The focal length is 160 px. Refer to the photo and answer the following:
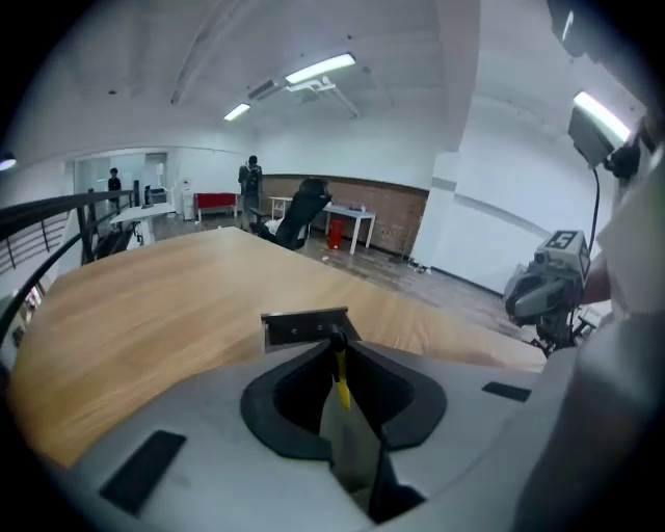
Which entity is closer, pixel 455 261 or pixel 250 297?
pixel 250 297

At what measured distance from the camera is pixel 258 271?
0.357 m

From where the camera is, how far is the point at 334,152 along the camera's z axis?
3.070 metres

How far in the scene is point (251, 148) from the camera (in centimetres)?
407.0

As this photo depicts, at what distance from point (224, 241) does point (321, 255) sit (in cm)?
208.0

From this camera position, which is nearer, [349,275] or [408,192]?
[349,275]

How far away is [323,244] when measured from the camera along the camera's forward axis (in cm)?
307.1

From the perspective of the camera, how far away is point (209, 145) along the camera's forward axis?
3.138 m

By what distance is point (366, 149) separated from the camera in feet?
8.990

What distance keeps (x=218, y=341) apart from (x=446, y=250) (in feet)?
10.483

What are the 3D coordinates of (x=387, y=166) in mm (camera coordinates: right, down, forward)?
(993, -1903, 2684)

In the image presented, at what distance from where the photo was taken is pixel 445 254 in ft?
8.284

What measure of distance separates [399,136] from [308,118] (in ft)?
7.677

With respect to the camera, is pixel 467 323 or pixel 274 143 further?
pixel 274 143

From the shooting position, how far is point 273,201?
3.843 m

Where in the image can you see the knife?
(340, 387)

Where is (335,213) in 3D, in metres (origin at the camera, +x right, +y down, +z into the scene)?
(-0.015, -1.186, 3.532)

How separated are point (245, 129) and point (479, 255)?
6.906m
